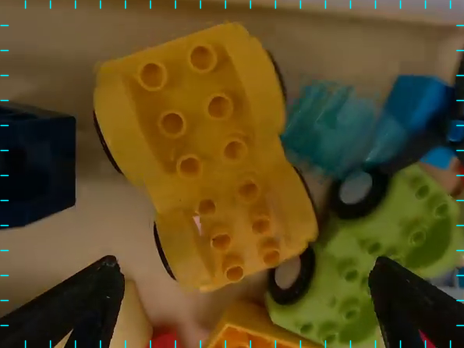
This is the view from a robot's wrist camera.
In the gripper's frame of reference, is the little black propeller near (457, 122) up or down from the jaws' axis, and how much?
Just 3.4 cm up.
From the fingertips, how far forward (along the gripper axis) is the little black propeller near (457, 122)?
Estimated 4.8 cm.
